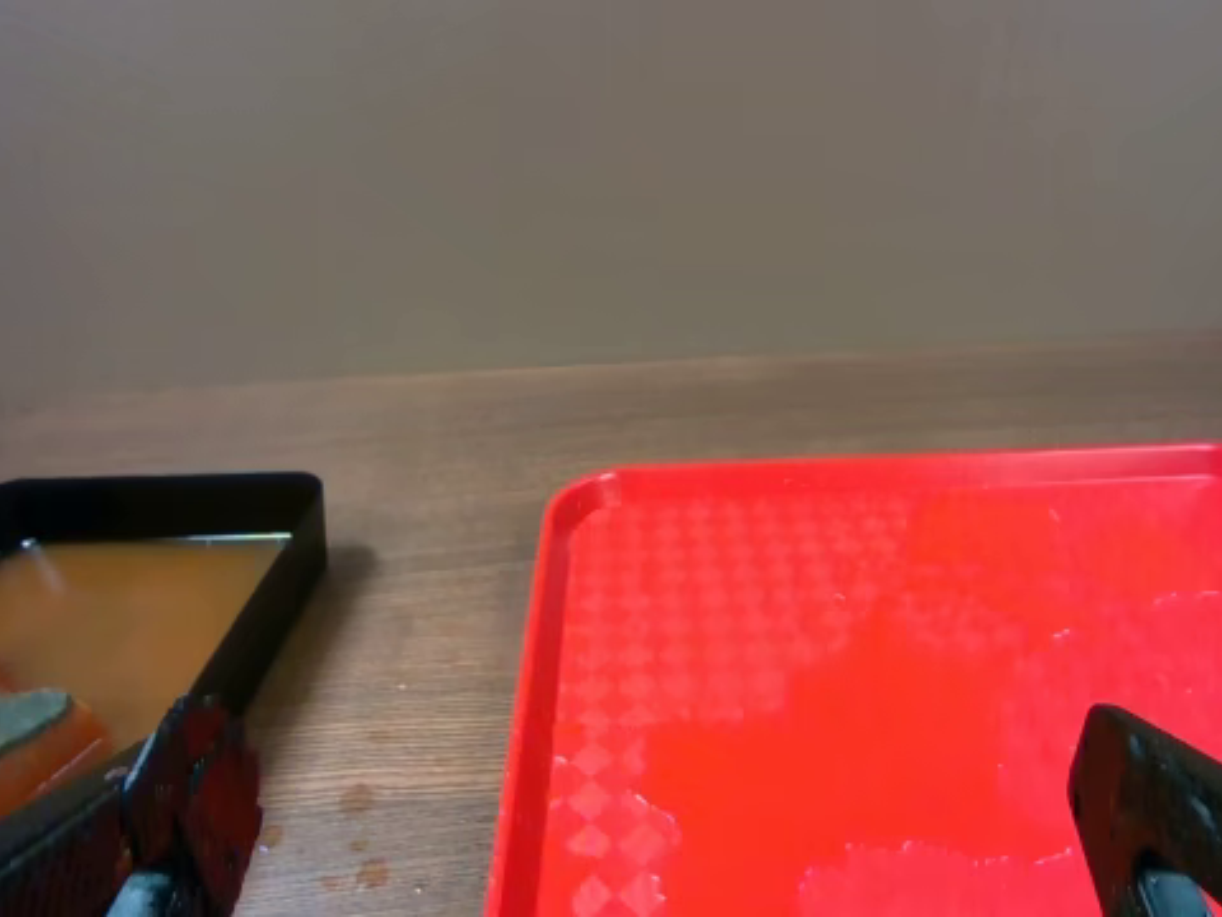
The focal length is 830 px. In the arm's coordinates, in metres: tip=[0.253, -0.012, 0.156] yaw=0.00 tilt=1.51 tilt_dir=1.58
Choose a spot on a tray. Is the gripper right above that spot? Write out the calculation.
Tray: pixel (833, 632)
Where the gripper would land: below the picture
Gap right in the picture ~ 0.069 m
Gap up in the picture ~ 0.205 m
Picture right, in the arm's axes = (cos(yaw), sin(yaw)) = (cos(0.00), sin(0.00)) = (1.000, 0.000)
Picture up, in the arm's axes = (-sin(yaw), cos(yaw)) = (0.000, 1.000)
Move = gap right * picture right + gap up * picture up = 0.069 * (1.000, 0.000) + 0.205 * (0.000, 1.000) = (0.069, 0.205) m
New position = tip + move = (0.253, -0.012) + (0.069, 0.205) = (0.322, 0.193) m
Distance to move = sqrt(0.069**2 + 0.205**2) = 0.216 m
Lined up (within 0.02 m)? 0.216 >= 0.02, so no
